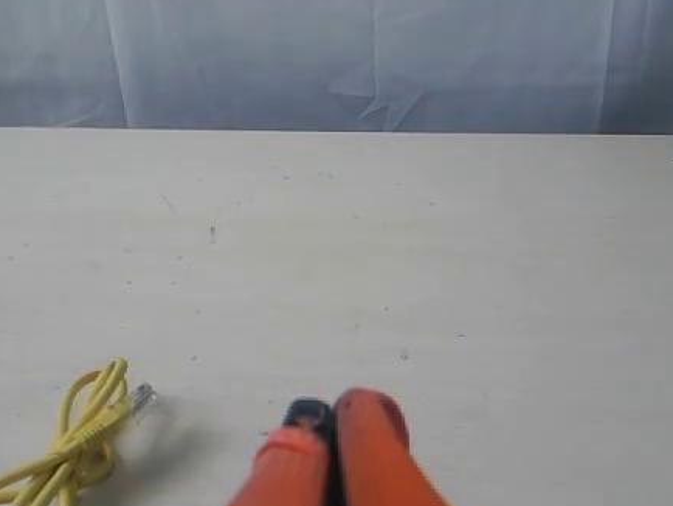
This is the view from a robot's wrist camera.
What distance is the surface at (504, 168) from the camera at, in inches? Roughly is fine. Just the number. 25
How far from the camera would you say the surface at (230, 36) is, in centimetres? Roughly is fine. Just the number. 73
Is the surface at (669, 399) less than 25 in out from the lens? yes
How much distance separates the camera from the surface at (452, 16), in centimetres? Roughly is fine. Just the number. 71
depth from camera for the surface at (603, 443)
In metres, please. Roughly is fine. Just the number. 0.37
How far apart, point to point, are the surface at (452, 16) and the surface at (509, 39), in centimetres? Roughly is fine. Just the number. 6
